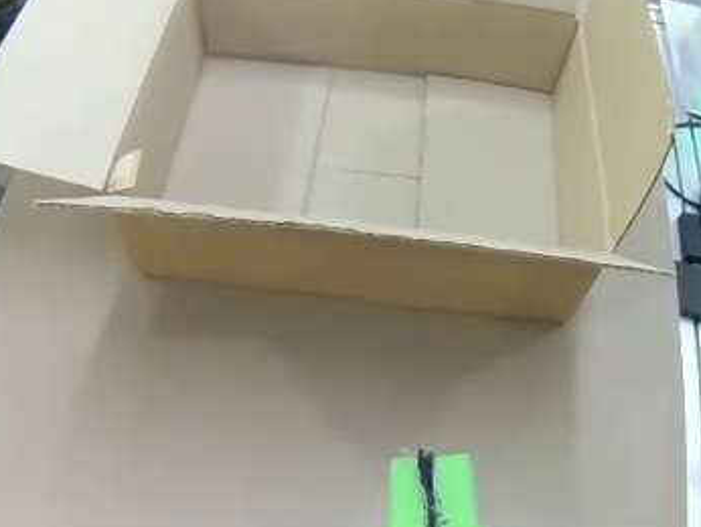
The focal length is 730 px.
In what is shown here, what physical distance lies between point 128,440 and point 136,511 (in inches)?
2.12

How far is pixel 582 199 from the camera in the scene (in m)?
0.563

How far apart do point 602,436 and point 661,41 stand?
2.292 ft

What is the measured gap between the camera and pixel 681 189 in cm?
83.8

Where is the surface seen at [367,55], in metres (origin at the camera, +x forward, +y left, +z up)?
(0.686, -0.016, 0.199)

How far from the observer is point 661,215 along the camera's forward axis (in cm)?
63.2

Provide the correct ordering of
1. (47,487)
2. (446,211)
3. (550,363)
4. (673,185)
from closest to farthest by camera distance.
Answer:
1. (47,487)
2. (550,363)
3. (446,211)
4. (673,185)

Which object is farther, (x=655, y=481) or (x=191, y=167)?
(x=191, y=167)

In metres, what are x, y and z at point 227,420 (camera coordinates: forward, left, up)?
(0.522, 0.090, -0.114)

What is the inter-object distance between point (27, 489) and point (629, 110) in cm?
50.3

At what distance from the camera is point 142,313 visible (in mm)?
563

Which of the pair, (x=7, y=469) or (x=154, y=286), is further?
(x=154, y=286)

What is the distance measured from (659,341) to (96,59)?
50.7 centimetres

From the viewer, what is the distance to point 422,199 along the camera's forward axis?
0.626 meters

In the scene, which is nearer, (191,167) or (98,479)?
(98,479)

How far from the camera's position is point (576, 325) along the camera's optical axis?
572mm

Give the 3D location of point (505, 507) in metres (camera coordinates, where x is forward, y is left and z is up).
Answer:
(0.497, -0.111, -0.174)

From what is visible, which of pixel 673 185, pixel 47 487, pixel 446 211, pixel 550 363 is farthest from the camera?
pixel 673 185

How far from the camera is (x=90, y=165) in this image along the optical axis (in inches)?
19.45

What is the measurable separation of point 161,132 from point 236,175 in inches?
3.01

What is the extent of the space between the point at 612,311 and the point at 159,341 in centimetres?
36.7

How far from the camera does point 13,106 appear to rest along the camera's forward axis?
49.7cm

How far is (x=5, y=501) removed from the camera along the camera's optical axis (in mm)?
480
